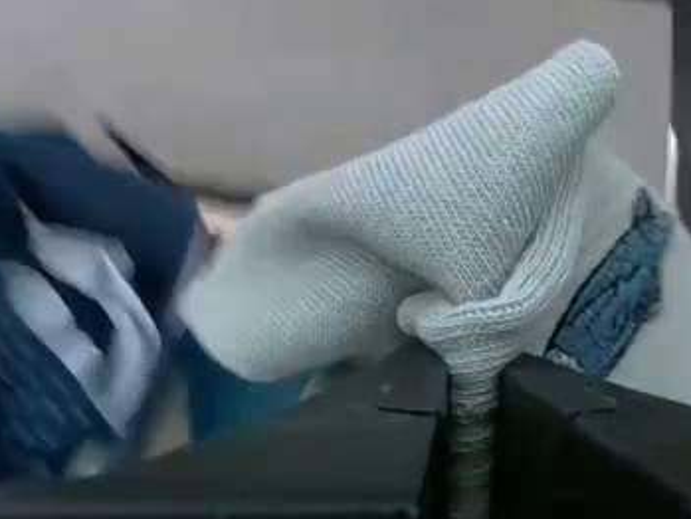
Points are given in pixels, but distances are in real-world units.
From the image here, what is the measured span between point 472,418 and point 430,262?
1.02 inches

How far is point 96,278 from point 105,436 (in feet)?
0.331

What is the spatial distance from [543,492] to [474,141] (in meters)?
0.057

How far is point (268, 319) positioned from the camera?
0.131 m

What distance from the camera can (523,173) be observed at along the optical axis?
104 millimetres

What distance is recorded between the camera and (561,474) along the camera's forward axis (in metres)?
0.065

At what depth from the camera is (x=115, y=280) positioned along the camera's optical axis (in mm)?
407

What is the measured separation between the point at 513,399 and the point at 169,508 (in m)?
0.052

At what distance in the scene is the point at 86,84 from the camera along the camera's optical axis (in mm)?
632

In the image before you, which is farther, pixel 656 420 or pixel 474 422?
pixel 474 422

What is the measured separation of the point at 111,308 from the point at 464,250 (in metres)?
0.338

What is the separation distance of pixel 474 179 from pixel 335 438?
0.059 meters

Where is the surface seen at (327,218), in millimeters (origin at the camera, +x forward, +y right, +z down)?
(113, -3, -7)

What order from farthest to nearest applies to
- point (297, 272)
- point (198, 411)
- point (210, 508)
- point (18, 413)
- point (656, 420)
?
1. point (198, 411)
2. point (18, 413)
3. point (297, 272)
4. point (656, 420)
5. point (210, 508)

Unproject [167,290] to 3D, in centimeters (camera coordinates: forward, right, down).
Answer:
(39.5, -10.6, 1.8)

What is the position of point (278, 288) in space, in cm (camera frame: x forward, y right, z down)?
(12.9, -1.3, 0.6)

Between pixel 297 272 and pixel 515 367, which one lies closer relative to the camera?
pixel 515 367

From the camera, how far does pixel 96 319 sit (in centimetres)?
39.8

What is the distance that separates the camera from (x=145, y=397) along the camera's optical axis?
380mm

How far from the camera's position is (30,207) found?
1.399 feet

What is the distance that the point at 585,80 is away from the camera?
0.356 feet

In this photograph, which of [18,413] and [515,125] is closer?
[515,125]

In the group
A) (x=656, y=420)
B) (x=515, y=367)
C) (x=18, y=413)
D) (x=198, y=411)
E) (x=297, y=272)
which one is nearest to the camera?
(x=656, y=420)
